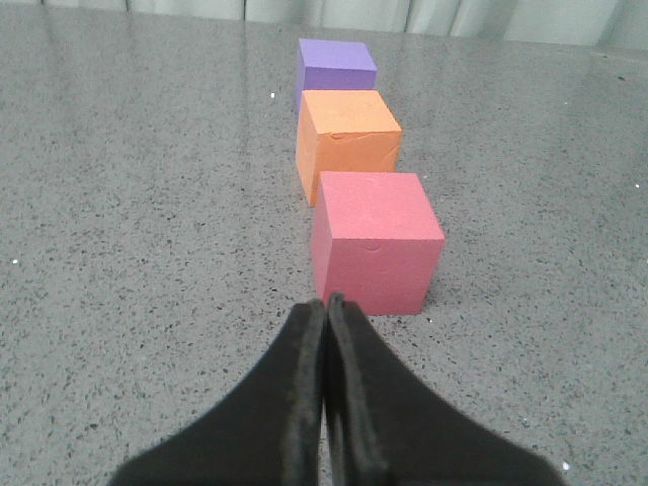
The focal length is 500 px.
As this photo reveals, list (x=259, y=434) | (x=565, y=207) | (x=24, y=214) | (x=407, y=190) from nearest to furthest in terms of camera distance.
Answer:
1. (x=259, y=434)
2. (x=407, y=190)
3. (x=24, y=214)
4. (x=565, y=207)

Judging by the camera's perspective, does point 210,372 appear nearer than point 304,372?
No

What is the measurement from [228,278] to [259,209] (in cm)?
6.9

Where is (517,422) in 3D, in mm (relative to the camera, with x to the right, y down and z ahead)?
(94, 99, 244)

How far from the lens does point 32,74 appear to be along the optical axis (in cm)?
46.8

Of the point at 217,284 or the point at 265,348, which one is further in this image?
the point at 217,284

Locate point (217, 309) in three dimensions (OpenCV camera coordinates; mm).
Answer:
(-60, 50, 278)

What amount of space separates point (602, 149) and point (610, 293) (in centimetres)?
20.4

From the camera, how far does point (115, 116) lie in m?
0.425

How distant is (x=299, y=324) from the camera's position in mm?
107

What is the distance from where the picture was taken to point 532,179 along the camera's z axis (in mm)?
417

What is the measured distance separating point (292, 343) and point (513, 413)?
0.195 meters

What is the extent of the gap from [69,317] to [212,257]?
3.28 inches

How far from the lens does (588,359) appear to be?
0.278m

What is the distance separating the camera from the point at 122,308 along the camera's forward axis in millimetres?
273

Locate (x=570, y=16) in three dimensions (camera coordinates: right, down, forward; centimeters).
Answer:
(34.3, -28.5, 70.0)

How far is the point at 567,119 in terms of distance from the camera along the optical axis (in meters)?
0.511

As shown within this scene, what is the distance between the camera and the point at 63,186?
1.139 ft

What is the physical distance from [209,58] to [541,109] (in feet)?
1.170

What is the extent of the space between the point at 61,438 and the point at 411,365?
168mm

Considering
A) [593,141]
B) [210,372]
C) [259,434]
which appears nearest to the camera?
[259,434]

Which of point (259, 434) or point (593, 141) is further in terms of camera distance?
point (593, 141)

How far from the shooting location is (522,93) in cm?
55.1
